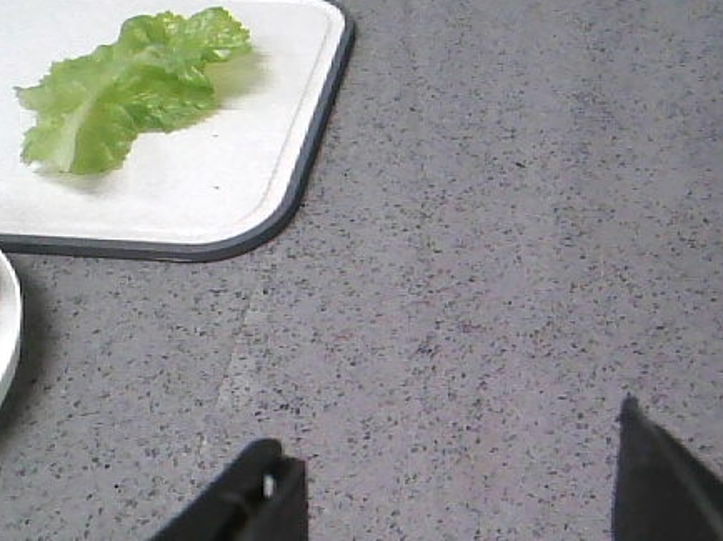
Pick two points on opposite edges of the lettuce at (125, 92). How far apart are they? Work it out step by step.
Real size ~ 14.2 cm
Opposite edges: (22, 152), (241, 25)
Apparent size = sqrt((241 - 22)**2 + (152 - 25)**2) = 253 px
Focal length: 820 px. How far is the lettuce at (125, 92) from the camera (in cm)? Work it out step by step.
Depth = focal length * real size / apparent size = 820 * 14.2 / 253 = 46.0 cm
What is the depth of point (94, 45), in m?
0.523
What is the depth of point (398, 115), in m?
0.473
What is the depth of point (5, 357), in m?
0.334
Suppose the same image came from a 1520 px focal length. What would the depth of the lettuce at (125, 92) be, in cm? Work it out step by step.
Depth = focal length * real size / apparent size = 1520 * 14.2 / 253 = 85.3 cm
